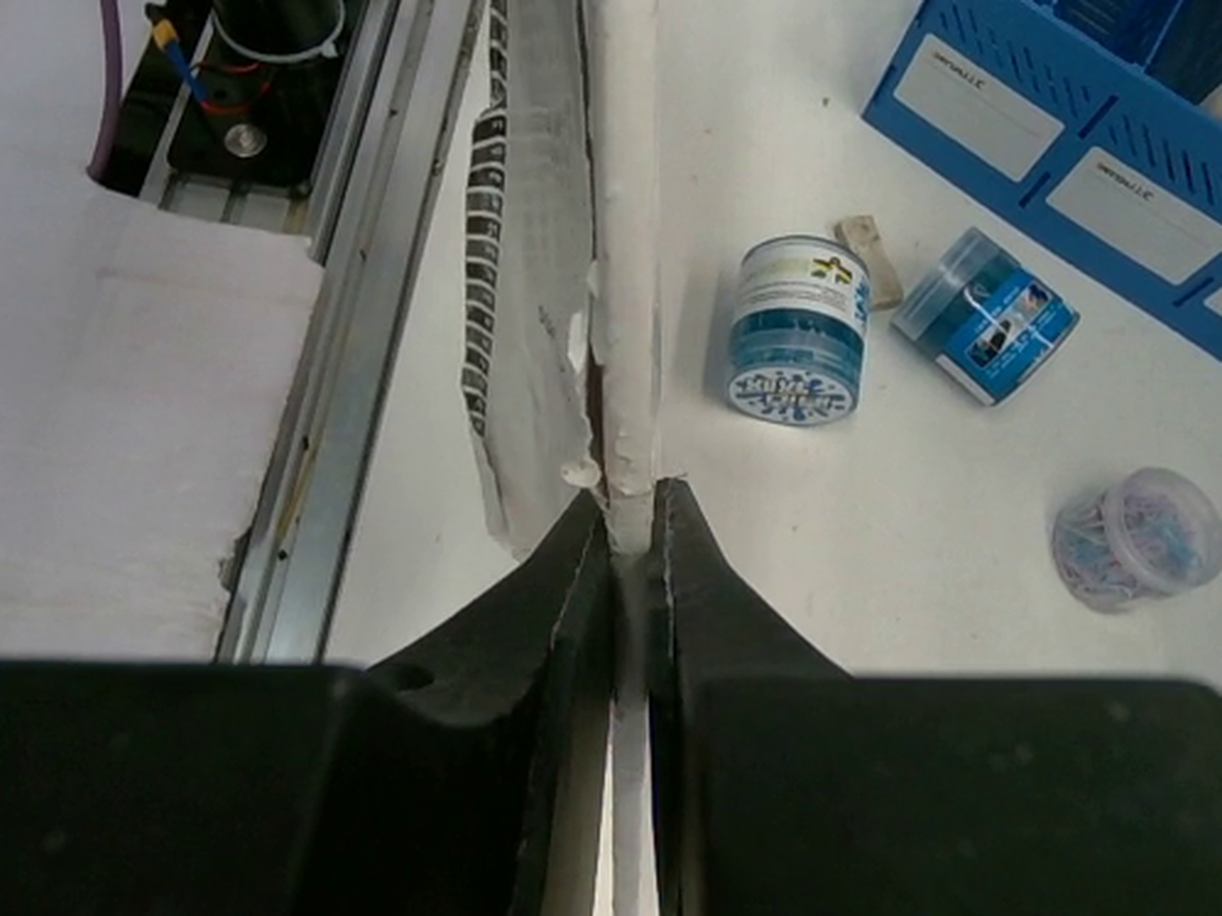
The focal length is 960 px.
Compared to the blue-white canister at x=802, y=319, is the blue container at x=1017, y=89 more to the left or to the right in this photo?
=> right
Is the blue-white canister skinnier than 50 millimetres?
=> no
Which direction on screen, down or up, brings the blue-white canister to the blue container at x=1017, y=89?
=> up
